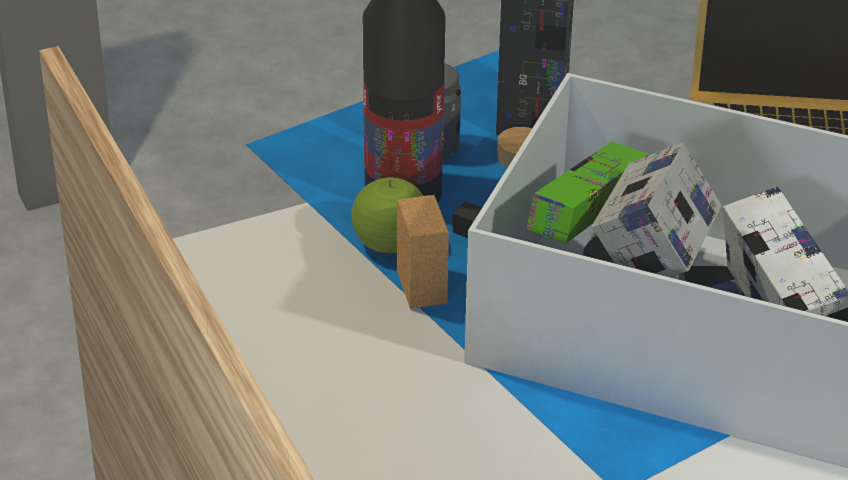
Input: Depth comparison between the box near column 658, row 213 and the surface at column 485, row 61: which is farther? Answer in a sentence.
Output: The surface at column 485, row 61 is deeper.
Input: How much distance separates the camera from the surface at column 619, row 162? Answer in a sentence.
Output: It's 201cm away.
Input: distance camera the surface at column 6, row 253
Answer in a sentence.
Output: That's 348cm.
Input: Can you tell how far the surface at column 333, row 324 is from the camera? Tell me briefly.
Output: 204cm, roughly.
